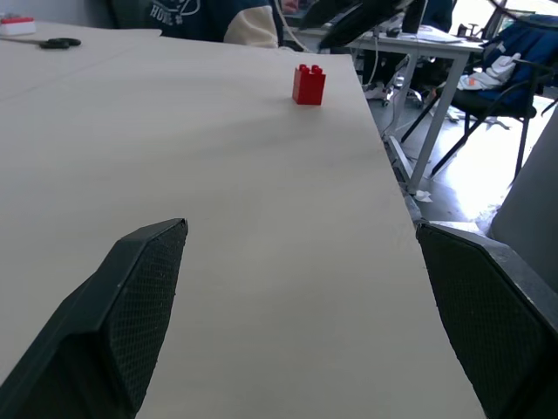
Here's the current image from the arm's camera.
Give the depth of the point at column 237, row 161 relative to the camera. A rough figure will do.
29 cm

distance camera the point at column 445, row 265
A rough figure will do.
9 cm

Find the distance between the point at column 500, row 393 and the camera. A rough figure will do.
6 cm

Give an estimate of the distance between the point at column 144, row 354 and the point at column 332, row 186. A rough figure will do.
22 cm

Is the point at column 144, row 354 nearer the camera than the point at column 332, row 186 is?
yes

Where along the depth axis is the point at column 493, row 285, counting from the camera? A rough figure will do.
7 cm

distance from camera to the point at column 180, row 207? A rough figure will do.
23 cm

